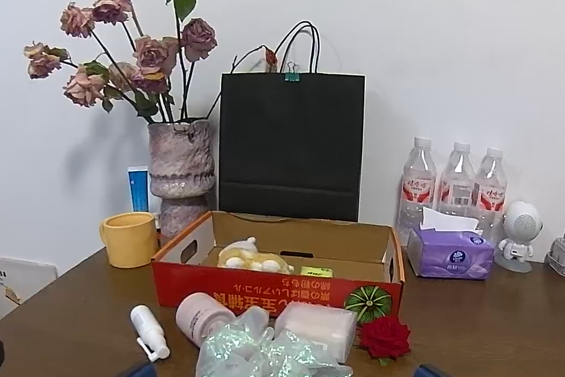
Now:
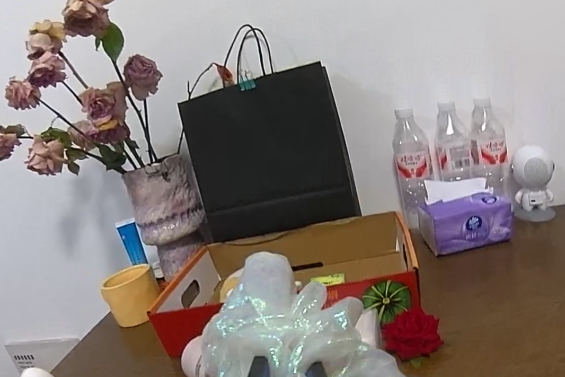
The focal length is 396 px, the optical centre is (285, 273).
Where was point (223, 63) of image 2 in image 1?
[274, 50]
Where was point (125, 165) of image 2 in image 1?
[155, 116]
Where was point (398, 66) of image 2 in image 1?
[430, 99]
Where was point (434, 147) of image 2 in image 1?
[440, 180]
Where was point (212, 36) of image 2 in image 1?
[270, 22]
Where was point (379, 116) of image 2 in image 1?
[399, 139]
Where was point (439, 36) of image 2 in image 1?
[474, 84]
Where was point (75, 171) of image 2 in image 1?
[107, 108]
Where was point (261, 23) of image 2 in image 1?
[318, 24]
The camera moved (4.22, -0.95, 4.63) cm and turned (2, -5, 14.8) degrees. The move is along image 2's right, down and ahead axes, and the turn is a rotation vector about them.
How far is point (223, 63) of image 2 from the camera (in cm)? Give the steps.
Match in image 1: (274, 50)
Lens distortion: too large to triangulate
Depth ~ 65.8 cm
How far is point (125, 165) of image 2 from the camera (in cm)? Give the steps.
Match in image 1: (155, 116)
Lens distortion: too large to triangulate
Depth ~ 71.9 cm
